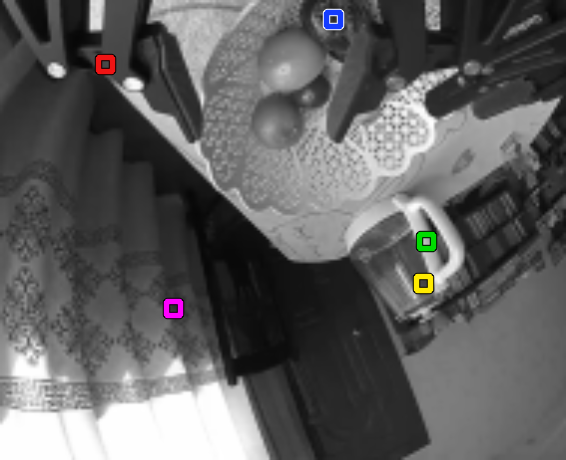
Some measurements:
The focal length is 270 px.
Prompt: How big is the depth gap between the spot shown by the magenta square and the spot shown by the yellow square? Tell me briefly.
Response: The gap is 57.2 centimeters.

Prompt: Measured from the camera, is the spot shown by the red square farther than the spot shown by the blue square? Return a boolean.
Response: False

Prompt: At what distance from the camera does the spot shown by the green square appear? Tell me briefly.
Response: Depth: 37.6 centimeters.

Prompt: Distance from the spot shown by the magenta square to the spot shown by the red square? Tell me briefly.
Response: Roughly 102.9 centimeters.

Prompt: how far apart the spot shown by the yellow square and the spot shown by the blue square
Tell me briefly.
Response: It comes to 38.5 centimeters.

